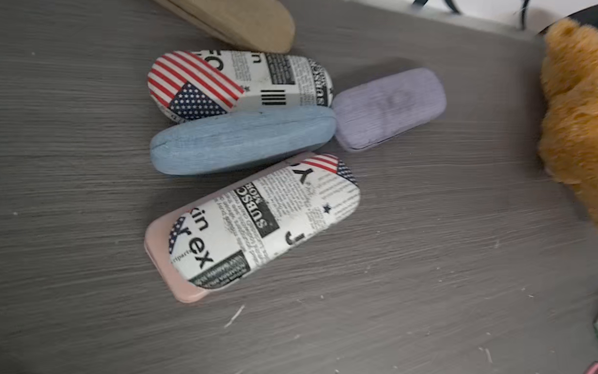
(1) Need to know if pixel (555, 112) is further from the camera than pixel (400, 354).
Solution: Yes.
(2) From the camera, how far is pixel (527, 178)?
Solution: About 0.448 metres.
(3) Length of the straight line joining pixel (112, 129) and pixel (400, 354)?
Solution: 0.342 metres or so.
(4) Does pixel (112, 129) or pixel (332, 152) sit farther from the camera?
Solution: pixel (332, 152)
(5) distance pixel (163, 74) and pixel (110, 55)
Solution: My estimate is 0.062 metres.
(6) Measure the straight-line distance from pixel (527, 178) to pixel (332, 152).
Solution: Looks like 0.320 metres.
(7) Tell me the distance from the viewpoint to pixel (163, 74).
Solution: 0.304 metres, roughly.
